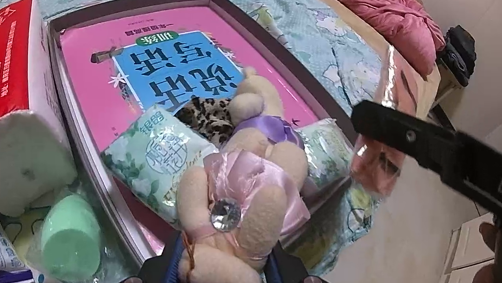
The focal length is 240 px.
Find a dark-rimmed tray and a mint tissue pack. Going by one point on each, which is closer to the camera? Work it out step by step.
Dark-rimmed tray: at (279, 54), depth ≈ 25.0 cm
Mint tissue pack: at (155, 164), depth ≈ 13.1 cm
Depths: 13.1 < 25.0
Answer: mint tissue pack
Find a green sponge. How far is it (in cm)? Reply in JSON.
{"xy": [71, 246], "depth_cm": 11.4}
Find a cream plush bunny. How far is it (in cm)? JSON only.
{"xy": [238, 235], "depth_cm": 9.9}
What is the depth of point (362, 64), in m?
0.332
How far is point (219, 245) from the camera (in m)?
0.101
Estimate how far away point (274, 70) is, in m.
0.261
